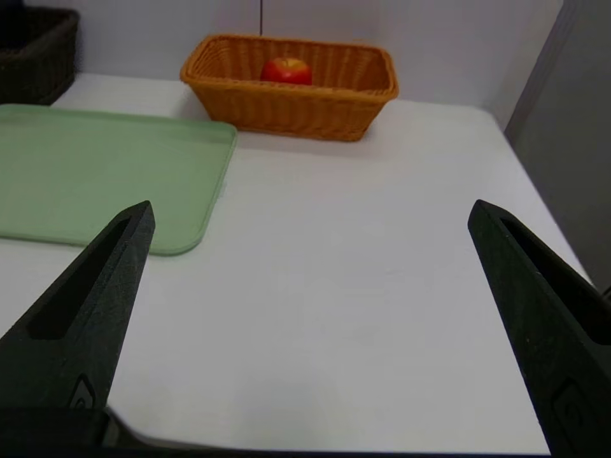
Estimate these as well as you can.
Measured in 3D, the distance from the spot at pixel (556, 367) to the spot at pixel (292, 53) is 0.661 metres.
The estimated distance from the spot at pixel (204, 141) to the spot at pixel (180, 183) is 0.098 metres.
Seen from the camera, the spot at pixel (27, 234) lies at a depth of 0.403 metres.
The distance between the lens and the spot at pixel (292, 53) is 0.662 metres.
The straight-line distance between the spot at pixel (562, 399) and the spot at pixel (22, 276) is 0.426 metres.
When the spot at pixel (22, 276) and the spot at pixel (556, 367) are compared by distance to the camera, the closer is the spot at pixel (556, 367).
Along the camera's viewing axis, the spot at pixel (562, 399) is 0.080 metres out.
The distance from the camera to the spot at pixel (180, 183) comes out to 0.488 metres.
